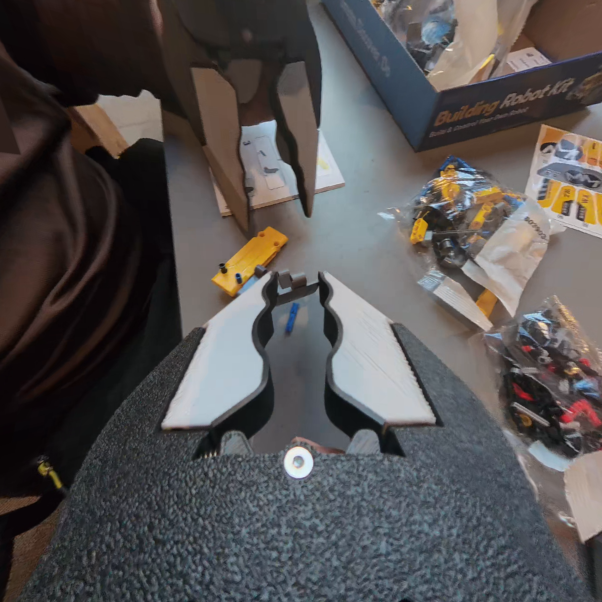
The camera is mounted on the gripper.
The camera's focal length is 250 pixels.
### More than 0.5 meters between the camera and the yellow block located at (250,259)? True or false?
False.

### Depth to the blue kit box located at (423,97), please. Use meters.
Approximately 0.231 meters.

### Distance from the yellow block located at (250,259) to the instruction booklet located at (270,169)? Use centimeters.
Approximately 11.2 centimeters.

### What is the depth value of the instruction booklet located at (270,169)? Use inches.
Approximately 10.2 inches.

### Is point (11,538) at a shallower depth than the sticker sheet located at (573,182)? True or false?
True.

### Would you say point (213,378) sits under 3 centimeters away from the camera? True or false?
False.

